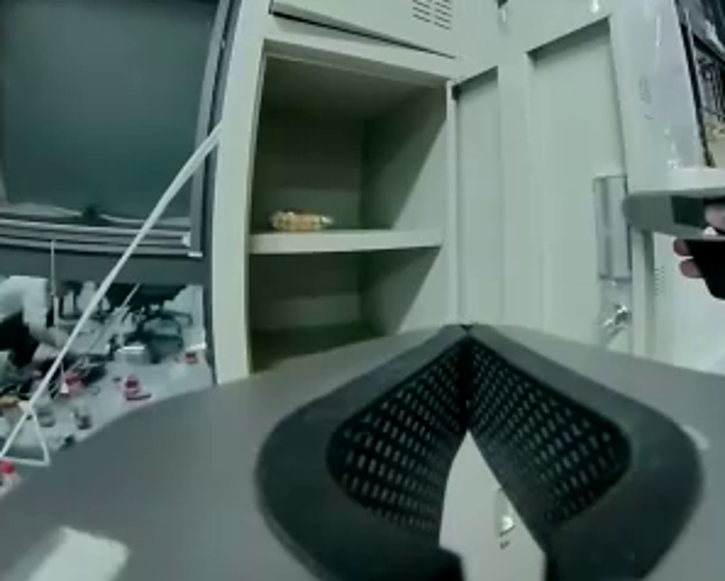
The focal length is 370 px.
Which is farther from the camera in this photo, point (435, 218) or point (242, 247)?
point (435, 218)

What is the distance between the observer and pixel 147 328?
3.920 ft

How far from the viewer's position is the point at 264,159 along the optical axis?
75.2 centimetres

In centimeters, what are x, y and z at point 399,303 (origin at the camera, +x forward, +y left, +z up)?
(67.2, -6.3, -2.4)

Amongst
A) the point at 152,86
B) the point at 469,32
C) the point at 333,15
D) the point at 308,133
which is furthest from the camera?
the point at 152,86

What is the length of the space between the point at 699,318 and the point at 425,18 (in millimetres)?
916

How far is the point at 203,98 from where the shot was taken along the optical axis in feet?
3.05

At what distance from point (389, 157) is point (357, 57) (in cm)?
29.6

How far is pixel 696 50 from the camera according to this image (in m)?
1.95

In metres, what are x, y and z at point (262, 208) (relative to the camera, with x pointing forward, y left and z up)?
(0.775, 0.210, 0.159)

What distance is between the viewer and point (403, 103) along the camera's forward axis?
0.57 metres

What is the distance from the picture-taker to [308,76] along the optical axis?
1.482 feet

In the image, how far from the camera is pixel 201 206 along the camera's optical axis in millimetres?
975

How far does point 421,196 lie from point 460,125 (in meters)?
0.15

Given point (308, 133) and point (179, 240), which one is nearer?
point (308, 133)

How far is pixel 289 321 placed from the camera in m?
0.85

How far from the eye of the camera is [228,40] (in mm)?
890

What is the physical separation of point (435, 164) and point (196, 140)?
2.432 ft

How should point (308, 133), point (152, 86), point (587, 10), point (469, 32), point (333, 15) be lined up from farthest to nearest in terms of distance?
point (152, 86) → point (308, 133) → point (587, 10) → point (469, 32) → point (333, 15)

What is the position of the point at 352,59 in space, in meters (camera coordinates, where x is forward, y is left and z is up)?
(0.385, 0.025, 0.266)

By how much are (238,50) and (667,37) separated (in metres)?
1.29

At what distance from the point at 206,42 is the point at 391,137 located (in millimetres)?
764

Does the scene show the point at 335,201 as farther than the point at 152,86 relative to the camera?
No
